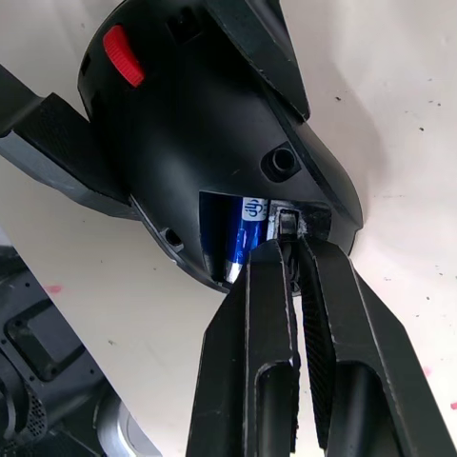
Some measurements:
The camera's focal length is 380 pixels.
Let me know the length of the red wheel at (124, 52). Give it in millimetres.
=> approx. 17 millimetres
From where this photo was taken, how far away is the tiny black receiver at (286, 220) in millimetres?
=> approx. 103 millimetres
